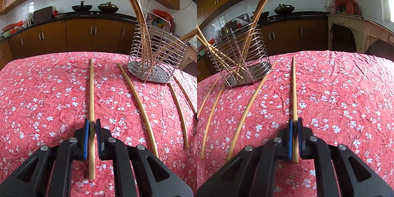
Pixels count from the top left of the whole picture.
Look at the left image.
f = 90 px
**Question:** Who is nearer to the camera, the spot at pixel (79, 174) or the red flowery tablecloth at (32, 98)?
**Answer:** The spot at pixel (79, 174), by the look of it.

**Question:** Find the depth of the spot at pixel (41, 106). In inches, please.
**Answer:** Its depth is about 5.5 inches.

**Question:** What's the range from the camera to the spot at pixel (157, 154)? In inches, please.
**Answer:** It's 3.9 inches away.

